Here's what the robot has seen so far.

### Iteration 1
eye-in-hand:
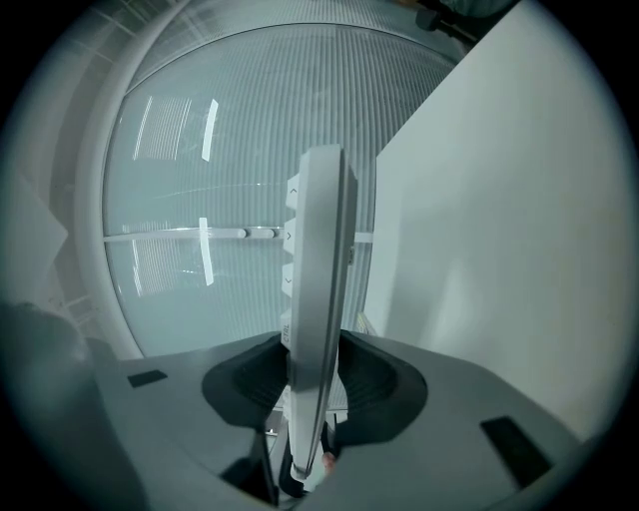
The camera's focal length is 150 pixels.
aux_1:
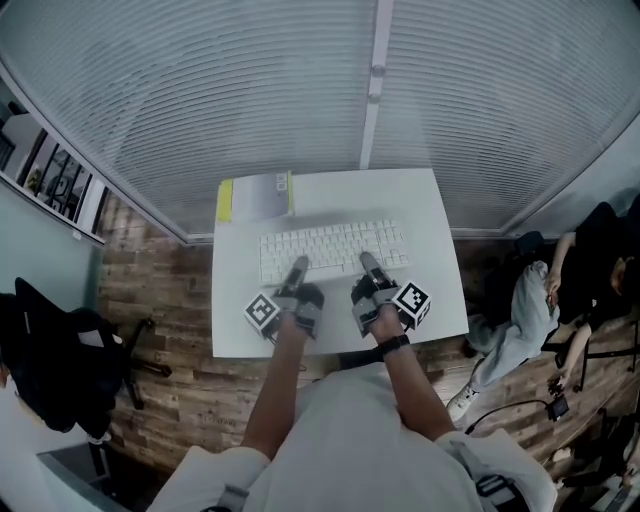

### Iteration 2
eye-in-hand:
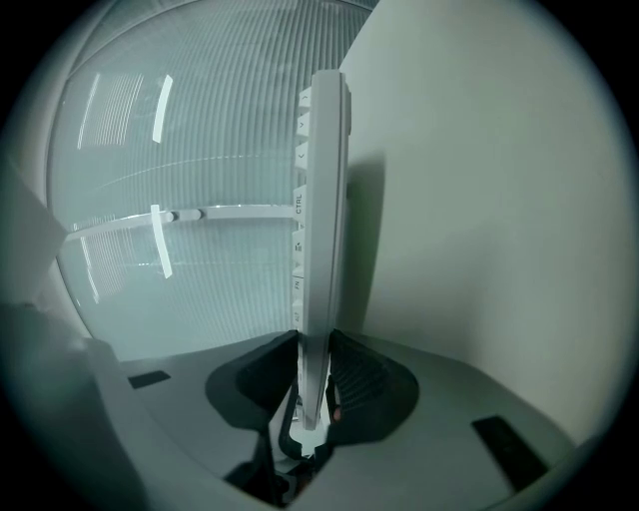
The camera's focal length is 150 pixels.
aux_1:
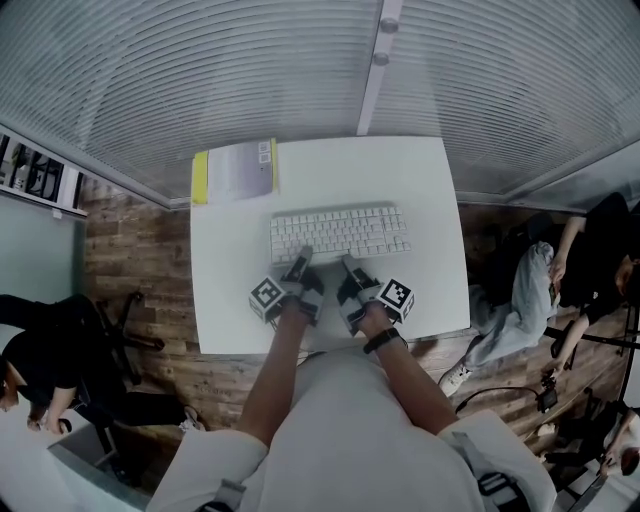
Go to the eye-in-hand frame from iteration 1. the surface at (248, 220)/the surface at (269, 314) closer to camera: the surface at (248, 220)
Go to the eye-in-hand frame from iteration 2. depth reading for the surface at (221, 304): 46.0 centimetres
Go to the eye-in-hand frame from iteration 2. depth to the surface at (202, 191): 33.9 centimetres
